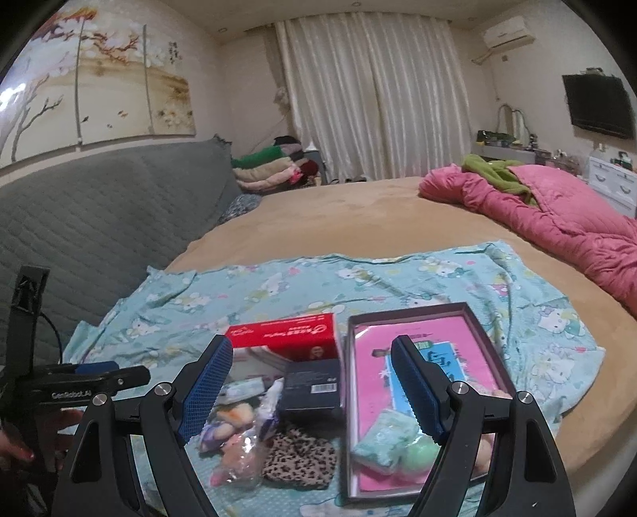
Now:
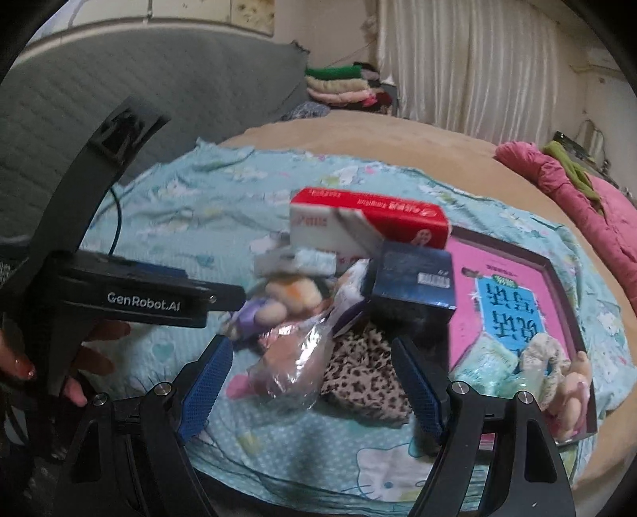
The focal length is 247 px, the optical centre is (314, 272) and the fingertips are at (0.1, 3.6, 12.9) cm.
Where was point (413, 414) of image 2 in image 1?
[333, 478]
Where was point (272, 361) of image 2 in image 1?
[226, 462]
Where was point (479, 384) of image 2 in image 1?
[373, 453]
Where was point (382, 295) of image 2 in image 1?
[285, 409]
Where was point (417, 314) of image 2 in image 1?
[319, 413]
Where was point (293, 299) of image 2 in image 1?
[234, 420]
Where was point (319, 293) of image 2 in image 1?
[252, 410]
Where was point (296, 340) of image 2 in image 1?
[241, 446]
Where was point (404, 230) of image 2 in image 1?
[301, 351]
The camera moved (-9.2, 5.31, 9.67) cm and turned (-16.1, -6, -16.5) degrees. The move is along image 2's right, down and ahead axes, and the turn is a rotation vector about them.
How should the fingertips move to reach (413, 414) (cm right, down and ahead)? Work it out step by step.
Match in image 1: (333, 478)
Lens distortion: too large to triangulate
Estimated depth ≈ 16.8 cm
Right of the camera ≈ 8.2 cm
Down from the camera ≈ 11.9 cm
Offset = (right, down, depth) - fingertips = (8.2, 11.9, 16.8) - (0.1, 3.6, 12.9) = (8.1, 8.3, 3.9) cm
Between the fingers? no
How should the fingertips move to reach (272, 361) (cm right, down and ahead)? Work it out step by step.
Match in image 1: (226, 462)
Lens distortion: too large to triangulate
Estimated depth ≈ 16.0 cm
Right of the camera ≈ -2.9 cm
Down from the camera ≈ 6.1 cm
Offset = (right, down, depth) - fingertips = (-2.9, 6.1, 16.0) - (0.1, 3.6, 12.9) = (-3.0, 2.5, 3.1) cm
Between the fingers? no
